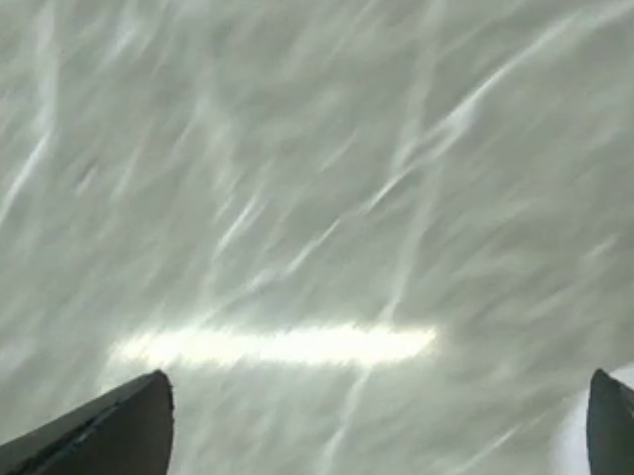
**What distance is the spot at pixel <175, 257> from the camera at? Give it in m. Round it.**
About 0.46 meters from the camera.

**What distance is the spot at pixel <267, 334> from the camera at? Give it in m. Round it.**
About 0.43 meters from the camera.

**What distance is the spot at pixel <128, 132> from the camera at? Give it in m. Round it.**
About 0.49 meters from the camera.

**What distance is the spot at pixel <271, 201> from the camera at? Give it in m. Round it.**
About 0.45 meters from the camera.

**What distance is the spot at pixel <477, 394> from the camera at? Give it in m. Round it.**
About 0.39 meters from the camera.

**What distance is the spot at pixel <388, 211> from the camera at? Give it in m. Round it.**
About 0.43 meters from the camera.

